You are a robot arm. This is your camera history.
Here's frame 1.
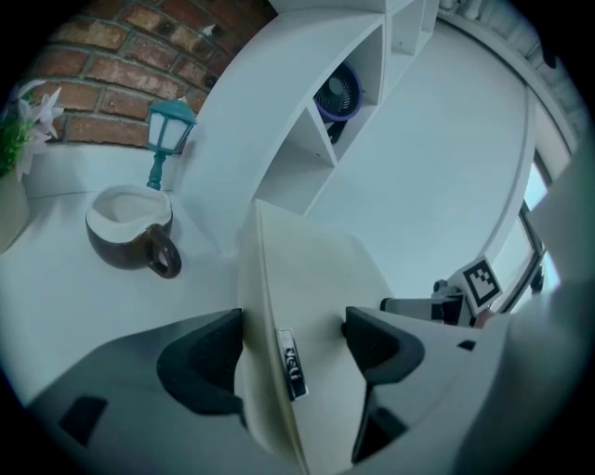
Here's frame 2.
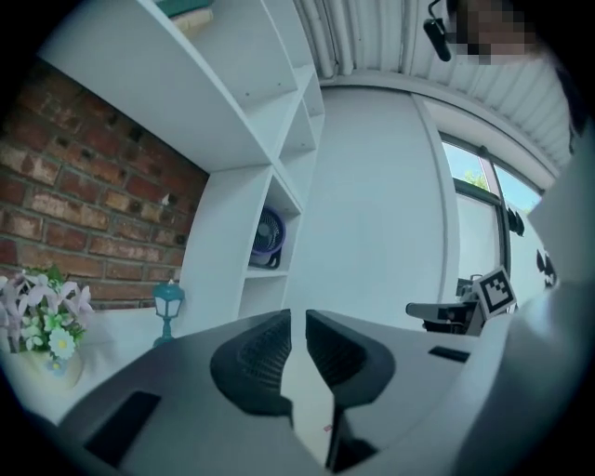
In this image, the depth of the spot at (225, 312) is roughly 26.6 cm.
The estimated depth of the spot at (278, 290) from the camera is 50.8 cm.
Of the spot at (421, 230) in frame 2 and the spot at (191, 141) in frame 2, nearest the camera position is the spot at (191, 141) in frame 2.
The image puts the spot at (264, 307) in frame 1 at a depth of 7.0 cm.
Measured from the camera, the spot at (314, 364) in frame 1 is 6.3 cm away.
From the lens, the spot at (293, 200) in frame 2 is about 45.1 cm away.
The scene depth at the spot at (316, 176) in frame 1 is 38.5 cm.
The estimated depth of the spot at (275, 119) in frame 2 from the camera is 31.5 cm.
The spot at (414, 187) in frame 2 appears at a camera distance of 61.5 cm.
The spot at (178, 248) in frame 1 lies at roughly 17.6 cm from the camera.
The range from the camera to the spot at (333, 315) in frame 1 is 9.1 cm.
